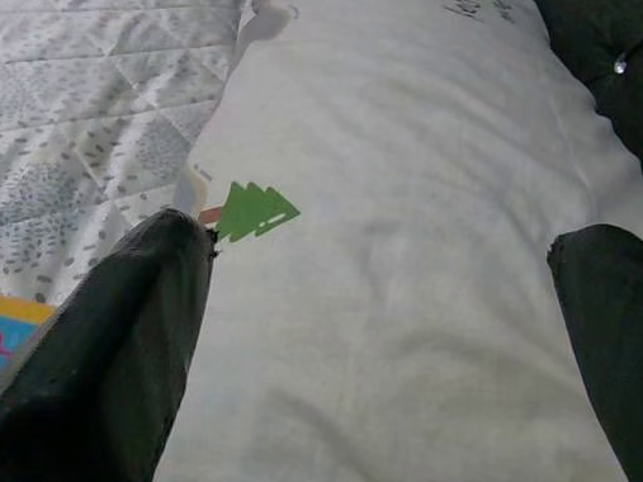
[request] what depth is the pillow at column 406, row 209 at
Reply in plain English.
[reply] Seen from the camera, the pillow at column 406, row 209 lies at a depth of 23.0 centimetres.
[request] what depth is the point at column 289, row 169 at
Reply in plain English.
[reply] Seen from the camera, the point at column 289, row 169 lies at a depth of 26.0 centimetres.
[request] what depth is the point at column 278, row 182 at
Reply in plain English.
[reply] Seen from the camera, the point at column 278, row 182 lies at a depth of 25.6 centimetres.
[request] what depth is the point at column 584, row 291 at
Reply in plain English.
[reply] Seen from the camera, the point at column 584, row 291 lies at a depth of 9.0 centimetres.
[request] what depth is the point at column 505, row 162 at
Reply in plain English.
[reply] Seen from the camera, the point at column 505, row 162 lies at a depth of 25.3 centimetres.
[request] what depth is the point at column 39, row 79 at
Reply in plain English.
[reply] Seen from the camera, the point at column 39, row 79 lies at a depth of 47.8 centimetres.
